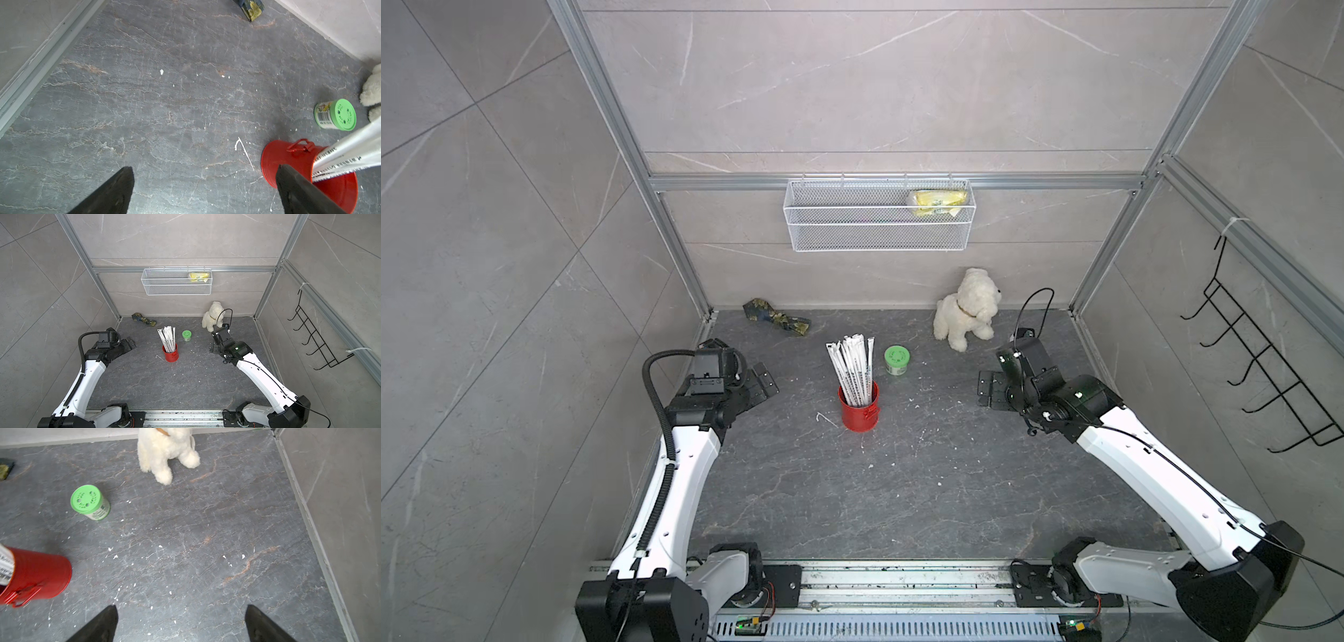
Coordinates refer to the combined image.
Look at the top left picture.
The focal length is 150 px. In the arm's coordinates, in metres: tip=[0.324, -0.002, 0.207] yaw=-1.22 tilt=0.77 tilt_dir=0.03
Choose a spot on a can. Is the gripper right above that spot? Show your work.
Can: at (274, 160)
Where the gripper would land: (173, 147)
Gap right in the image ≈ 0.184 m
Gap up in the image ≈ -0.023 m
Image right, in the arm's axes = (cos(yaw), sin(yaw)) = (cos(-1.22), sin(-1.22)) = (0.344, -0.939)
Image up, in the arm's axes = (-sin(yaw), cos(yaw)) = (0.939, 0.344)
Move = gap right * image right + gap up * image up = 0.184 * (0.344, -0.939) + (-0.023) * (0.939, 0.344) = (0.042, -0.181) m
New position = tip + move = (0.324, -0.002) + (0.042, -0.181) = (0.366, -0.183) m
Distance to move = sqrt(0.042^2 + (-0.181)^2) = 0.186 m
Lined up (within 0.02 m)? 0.186 >= 0.02, so no
